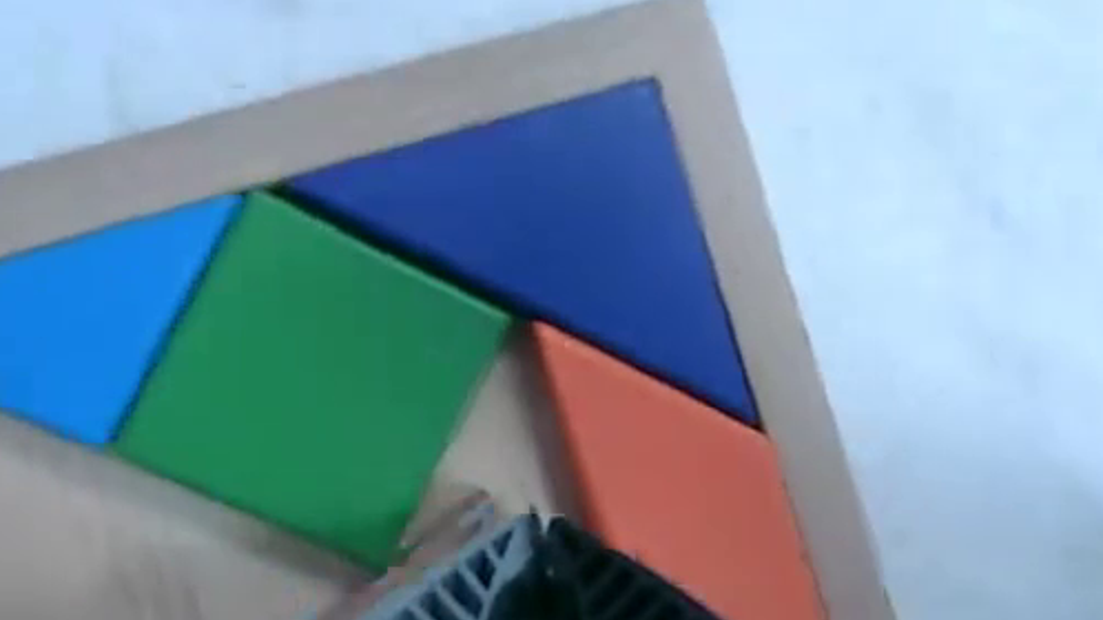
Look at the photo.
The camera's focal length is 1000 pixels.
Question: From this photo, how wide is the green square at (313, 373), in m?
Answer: 0.035

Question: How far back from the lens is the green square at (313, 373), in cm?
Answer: 12.3

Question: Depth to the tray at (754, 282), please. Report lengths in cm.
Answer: 13.5

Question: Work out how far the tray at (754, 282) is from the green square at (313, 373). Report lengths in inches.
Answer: 2.3

